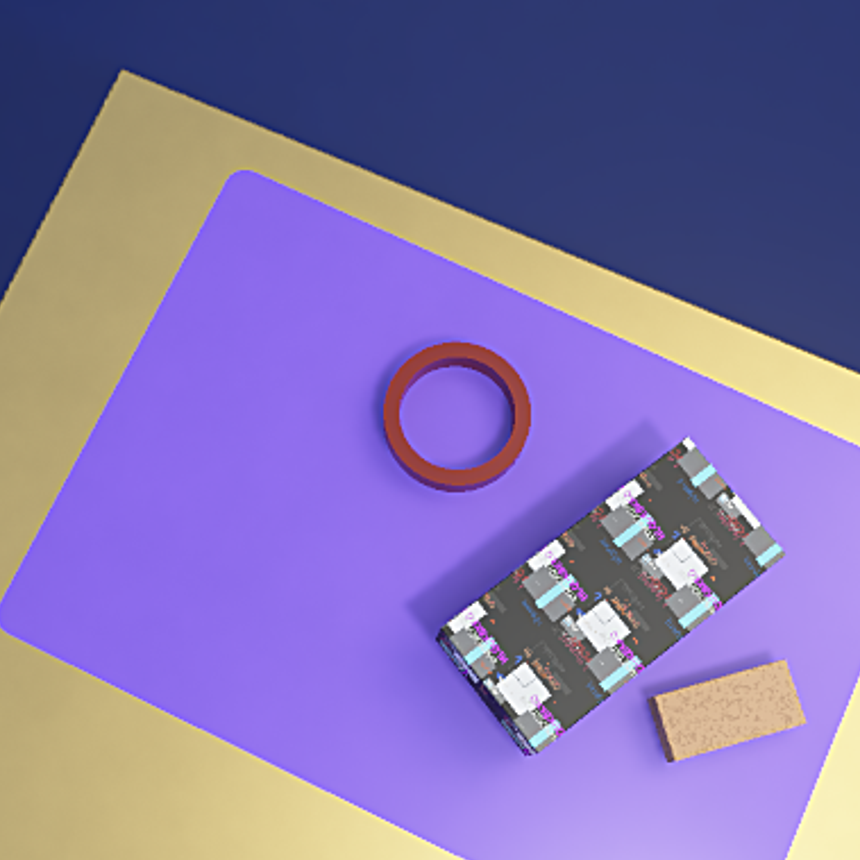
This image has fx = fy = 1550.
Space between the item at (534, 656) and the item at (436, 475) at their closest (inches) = 2
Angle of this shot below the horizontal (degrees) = 77
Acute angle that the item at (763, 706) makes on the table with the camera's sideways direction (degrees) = 16
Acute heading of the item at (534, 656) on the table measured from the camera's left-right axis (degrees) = 38
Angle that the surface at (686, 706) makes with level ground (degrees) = 0
